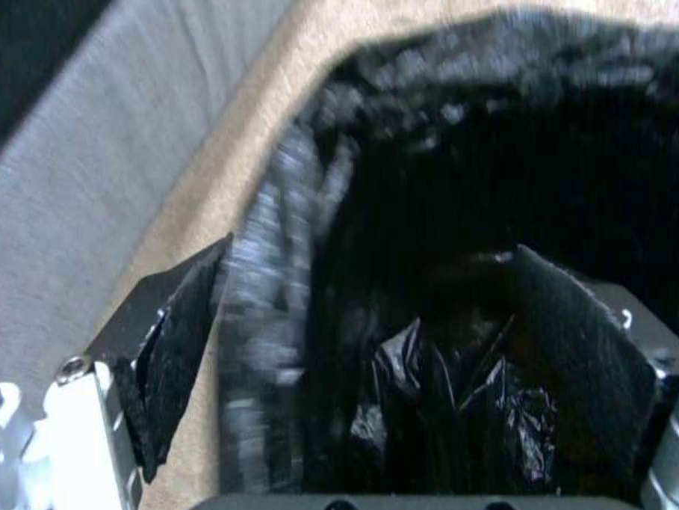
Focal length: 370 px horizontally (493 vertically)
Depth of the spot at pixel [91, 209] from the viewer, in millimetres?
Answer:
Looks like 346 millimetres.
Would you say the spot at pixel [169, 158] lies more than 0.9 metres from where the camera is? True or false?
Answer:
false
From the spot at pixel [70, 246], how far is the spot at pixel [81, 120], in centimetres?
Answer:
Looks like 9.2 centimetres.
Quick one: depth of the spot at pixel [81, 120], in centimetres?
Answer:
30.4 centimetres from the camera.
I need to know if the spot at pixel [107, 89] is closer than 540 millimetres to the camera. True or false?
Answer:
true
